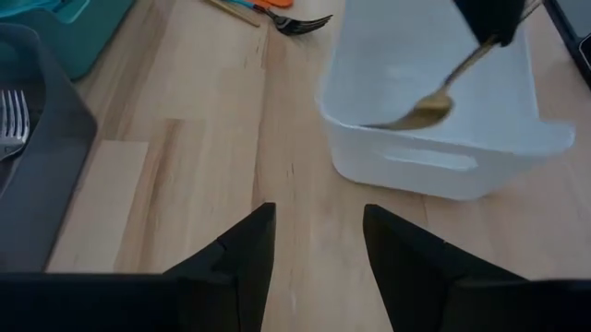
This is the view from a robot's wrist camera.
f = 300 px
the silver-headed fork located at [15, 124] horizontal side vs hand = left
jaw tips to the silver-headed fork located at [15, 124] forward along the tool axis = 6.0 inches
